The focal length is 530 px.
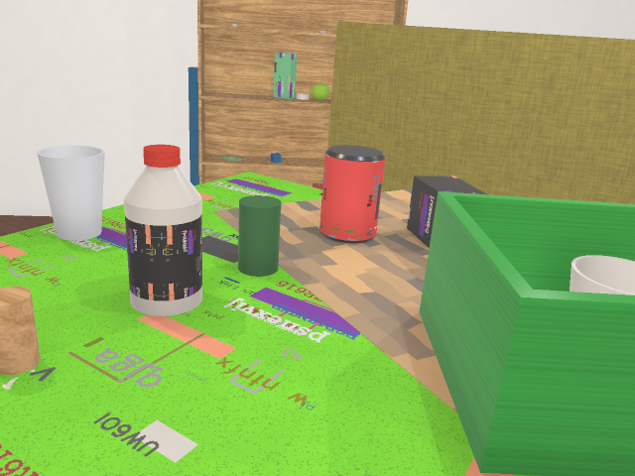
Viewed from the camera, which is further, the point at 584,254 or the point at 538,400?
the point at 584,254

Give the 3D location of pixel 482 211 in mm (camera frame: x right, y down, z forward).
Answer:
(144, -23, 465)

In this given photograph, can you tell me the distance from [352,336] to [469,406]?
0.133 m

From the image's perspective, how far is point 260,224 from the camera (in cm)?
54.0

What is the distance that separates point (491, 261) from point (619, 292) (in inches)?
5.29

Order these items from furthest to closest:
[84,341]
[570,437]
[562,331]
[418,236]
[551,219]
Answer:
[418,236] > [551,219] > [84,341] > [570,437] > [562,331]

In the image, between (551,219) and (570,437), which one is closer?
(570,437)

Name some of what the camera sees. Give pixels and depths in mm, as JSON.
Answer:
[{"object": "can", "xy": [351, 192], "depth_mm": 640}, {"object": "cylinder", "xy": [259, 235], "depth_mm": 545}, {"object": "bottle", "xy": [164, 236], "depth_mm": 446}, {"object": "cup", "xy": [74, 188], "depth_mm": 589}]

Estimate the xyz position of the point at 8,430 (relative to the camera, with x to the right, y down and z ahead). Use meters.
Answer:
(-0.191, 0.120, 0.331)

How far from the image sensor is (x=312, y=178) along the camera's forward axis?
2.461 m

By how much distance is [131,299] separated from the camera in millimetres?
483

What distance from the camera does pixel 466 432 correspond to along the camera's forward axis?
355mm

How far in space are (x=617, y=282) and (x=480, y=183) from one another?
596 millimetres

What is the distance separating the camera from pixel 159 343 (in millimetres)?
432

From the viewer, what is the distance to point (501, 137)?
99.0cm

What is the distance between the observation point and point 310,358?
1.402 ft

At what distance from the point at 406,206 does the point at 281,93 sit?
5.065ft

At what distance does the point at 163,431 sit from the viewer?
340 mm
